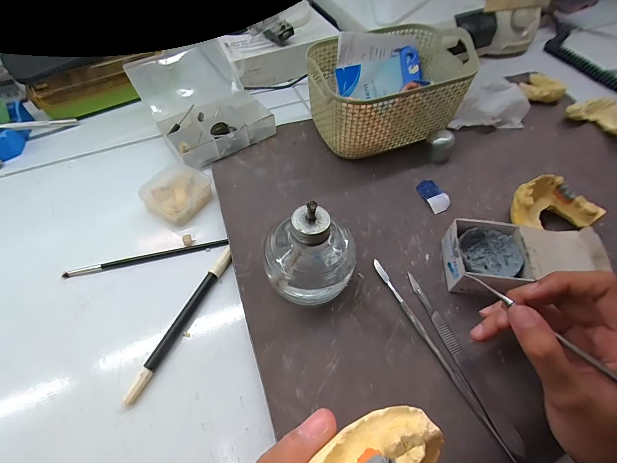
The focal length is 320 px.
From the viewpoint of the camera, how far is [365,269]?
289mm

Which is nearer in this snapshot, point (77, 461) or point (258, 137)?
point (77, 461)

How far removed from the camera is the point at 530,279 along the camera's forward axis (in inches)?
9.79

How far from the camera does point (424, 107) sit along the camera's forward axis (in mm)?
325

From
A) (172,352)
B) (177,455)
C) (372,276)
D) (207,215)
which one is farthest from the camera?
(207,215)

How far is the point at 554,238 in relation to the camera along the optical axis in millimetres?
274

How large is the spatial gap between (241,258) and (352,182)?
14.8cm

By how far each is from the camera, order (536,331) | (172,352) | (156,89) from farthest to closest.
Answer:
(156,89)
(172,352)
(536,331)

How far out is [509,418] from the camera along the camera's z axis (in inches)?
8.90

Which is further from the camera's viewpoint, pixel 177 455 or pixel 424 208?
pixel 424 208

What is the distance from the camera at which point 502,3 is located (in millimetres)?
346

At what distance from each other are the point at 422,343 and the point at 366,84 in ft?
0.960

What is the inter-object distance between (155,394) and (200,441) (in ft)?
0.154

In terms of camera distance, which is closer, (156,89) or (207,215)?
(207,215)

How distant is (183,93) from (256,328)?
292 millimetres

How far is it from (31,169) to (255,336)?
1.046 feet

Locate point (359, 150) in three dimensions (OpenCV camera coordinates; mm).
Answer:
(55, -87, 347)

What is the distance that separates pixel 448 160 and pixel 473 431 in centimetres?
26.8

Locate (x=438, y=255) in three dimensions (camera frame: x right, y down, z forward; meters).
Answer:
(0.121, 0.023, 0.300)

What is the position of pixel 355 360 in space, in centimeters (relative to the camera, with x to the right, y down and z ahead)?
(3.6, 9.9, 24.7)

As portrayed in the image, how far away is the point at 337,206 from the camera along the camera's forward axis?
0.331 metres

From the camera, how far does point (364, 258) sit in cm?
29.6

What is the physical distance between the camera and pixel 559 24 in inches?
19.92
